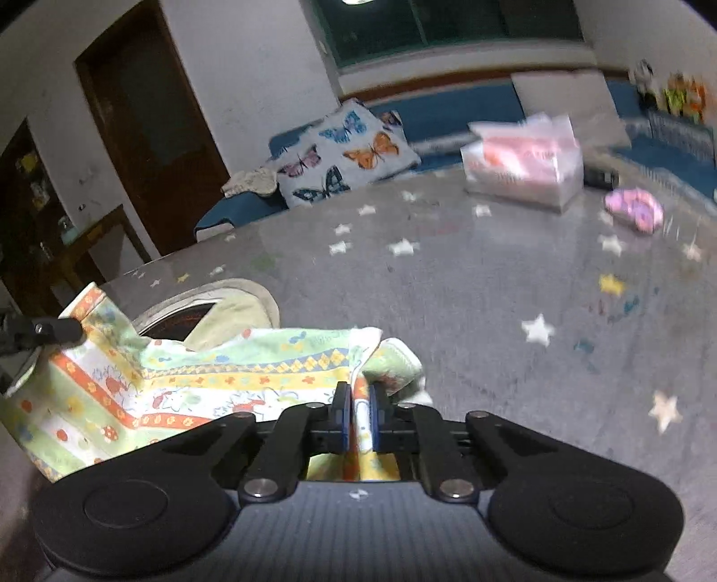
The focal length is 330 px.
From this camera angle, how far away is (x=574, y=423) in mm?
131

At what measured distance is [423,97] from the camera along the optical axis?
1.42m

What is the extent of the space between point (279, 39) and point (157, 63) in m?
0.94

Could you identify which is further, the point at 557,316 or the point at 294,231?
the point at 294,231

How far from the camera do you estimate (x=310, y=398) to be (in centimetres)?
16.6

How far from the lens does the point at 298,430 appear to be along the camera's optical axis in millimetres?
81

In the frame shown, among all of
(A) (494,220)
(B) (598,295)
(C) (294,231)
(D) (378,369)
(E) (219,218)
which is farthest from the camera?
(E) (219,218)

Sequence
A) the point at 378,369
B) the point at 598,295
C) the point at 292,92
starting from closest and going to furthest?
the point at 378,369 → the point at 598,295 → the point at 292,92

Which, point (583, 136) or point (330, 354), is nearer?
point (330, 354)

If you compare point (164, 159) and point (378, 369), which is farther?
point (164, 159)

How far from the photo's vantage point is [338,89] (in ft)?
5.68

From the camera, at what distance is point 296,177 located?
1.38m

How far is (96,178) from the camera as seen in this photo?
1805 mm

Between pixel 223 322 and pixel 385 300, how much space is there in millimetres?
158

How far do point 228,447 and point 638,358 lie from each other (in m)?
0.20

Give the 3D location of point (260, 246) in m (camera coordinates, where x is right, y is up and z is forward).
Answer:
(-0.131, 0.084, 0.427)

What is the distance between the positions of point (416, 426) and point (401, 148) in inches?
58.50

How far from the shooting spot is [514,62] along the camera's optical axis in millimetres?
1638

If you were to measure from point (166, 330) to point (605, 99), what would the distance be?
205.8cm

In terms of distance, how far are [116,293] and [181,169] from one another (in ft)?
6.08

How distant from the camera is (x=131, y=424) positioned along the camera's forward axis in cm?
18.3

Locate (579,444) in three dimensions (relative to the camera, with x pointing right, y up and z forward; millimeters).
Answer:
(103, -63, 121)

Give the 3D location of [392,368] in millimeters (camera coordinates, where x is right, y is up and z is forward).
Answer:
(17, -29, 163)
